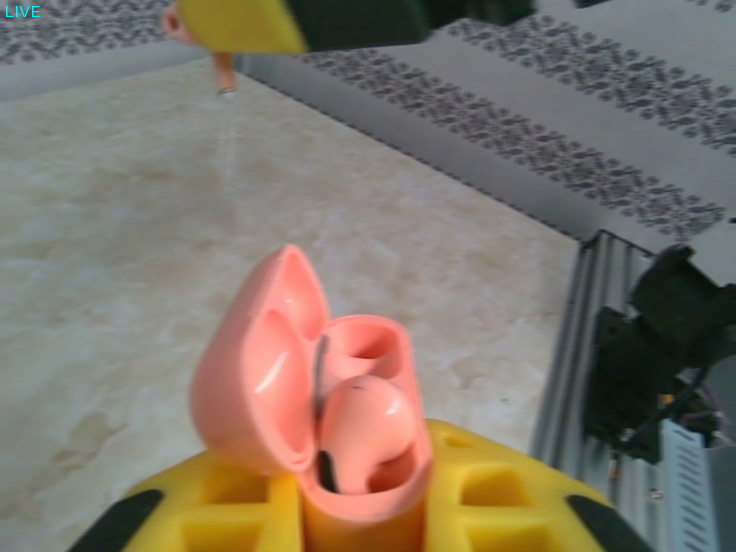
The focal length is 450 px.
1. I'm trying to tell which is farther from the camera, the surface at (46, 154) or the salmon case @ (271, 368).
The surface at (46, 154) is the more distant one.
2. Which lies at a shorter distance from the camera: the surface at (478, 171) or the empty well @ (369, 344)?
It's the empty well @ (369, 344).
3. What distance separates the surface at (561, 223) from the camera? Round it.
Looks like 74 cm.
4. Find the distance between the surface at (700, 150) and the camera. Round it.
Somewhere near 60 cm.
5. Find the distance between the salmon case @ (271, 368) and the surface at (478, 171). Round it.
The distance is about 75 cm.
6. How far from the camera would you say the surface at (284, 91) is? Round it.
Roughly 86 cm.
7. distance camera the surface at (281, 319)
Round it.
8 cm, roughly.
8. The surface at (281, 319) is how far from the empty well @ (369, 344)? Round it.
Somewhere around 3 cm.
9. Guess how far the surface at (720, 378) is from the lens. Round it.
About 53 cm from the camera.
